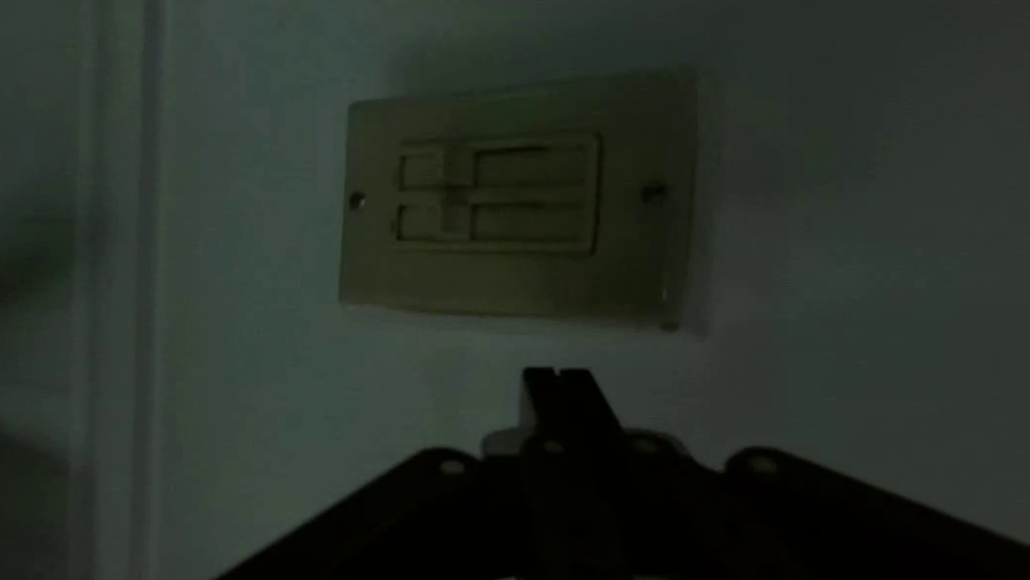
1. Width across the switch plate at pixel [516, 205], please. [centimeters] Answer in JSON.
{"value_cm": 6.7}
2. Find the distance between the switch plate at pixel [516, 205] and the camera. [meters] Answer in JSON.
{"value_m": 0.212}
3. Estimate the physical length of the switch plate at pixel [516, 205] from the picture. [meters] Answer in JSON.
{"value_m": 0.109}
